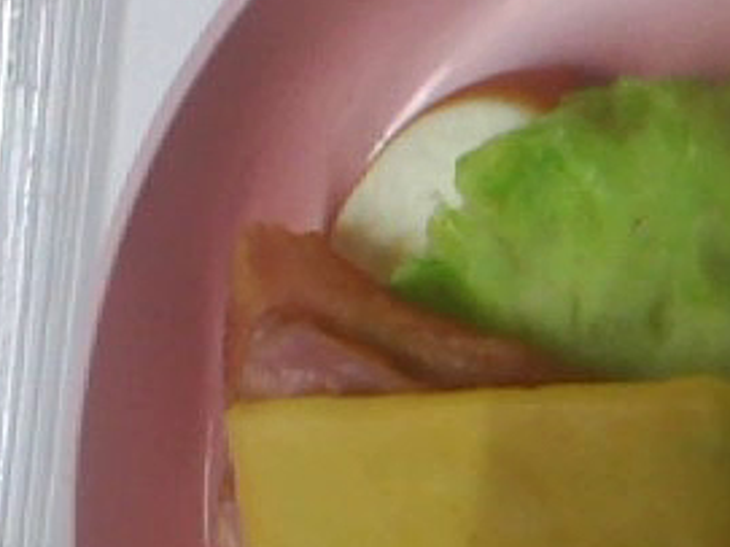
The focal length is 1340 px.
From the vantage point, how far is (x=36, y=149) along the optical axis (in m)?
0.26

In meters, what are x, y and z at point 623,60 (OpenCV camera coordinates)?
(0.033, -0.027, 0.171)

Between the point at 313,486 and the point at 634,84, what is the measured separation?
2.41 inches

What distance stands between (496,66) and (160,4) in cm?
7.7

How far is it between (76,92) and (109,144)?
1.2cm

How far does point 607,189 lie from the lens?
6.08 inches

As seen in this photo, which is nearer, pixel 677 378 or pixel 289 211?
pixel 677 378

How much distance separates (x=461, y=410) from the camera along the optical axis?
149 millimetres

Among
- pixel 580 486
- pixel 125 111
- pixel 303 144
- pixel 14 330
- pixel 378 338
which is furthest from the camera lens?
pixel 14 330

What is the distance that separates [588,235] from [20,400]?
0.14 meters

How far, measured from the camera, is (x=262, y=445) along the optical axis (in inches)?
6.79

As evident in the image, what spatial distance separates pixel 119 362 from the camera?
20.0 centimetres

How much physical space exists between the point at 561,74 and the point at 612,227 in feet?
0.09

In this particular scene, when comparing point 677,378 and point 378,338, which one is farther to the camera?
point 378,338

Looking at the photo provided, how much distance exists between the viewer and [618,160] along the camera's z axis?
153mm

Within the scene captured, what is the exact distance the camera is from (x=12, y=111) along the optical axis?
0.26 meters

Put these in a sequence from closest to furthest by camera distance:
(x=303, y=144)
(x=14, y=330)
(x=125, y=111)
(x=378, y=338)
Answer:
1. (x=378, y=338)
2. (x=303, y=144)
3. (x=125, y=111)
4. (x=14, y=330)

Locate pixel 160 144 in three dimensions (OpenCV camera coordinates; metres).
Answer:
(-0.028, -0.018, 0.188)

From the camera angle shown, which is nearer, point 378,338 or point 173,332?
point 378,338

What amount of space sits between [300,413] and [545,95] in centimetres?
5.0

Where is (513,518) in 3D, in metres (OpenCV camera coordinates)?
(0.016, 0.027, 0.144)

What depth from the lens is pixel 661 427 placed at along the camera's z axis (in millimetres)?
136

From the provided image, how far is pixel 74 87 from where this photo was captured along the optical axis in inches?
9.77
